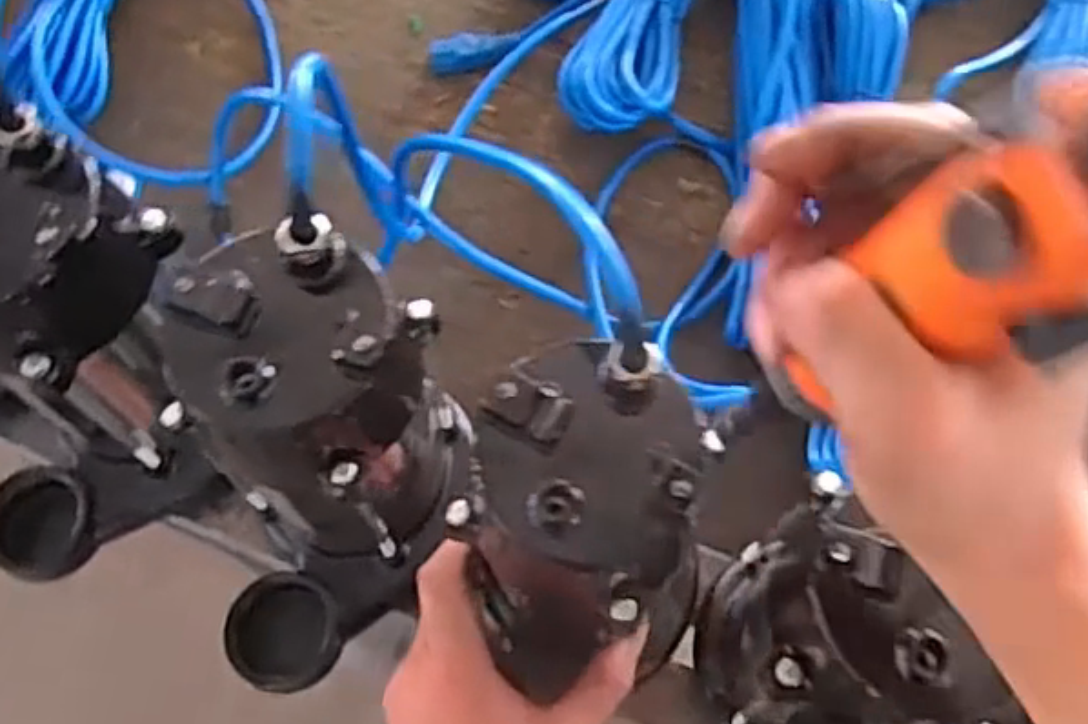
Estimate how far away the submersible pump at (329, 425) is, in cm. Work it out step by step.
Edge pixels: (232, 236), (329, 671)
Physical size ≈ 19.6 cm
Apparent size = sqrt((329 - 232)^2 + (671 - 236)^2) = 446 px
Focal length ≈ 1070 px
Depth = focal length * physical size / apparent size = 1070 * 19.6 / 446 = 47.0 cm
